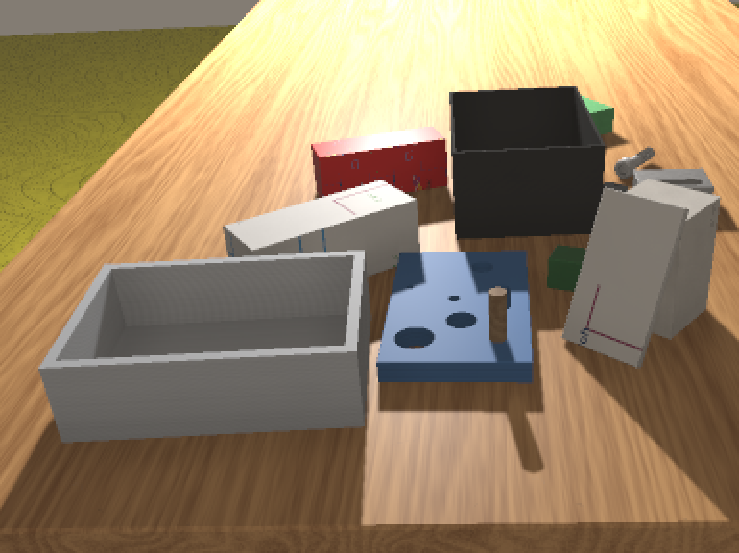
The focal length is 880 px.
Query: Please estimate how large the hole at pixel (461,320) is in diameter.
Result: Roughly 2.2 centimeters.
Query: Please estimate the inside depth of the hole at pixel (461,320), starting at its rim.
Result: Roughly 1.0 centimeters.
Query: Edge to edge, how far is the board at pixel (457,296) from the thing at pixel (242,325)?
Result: Roughly 0.7 centimeters.
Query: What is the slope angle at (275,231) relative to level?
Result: Roughly 1 degree.
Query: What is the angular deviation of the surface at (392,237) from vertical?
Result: Roughly 0 degrees.
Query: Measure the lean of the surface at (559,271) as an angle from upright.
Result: Roughly 1 degree.
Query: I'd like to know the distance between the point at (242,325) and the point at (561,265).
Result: Roughly 24.0 centimeters.
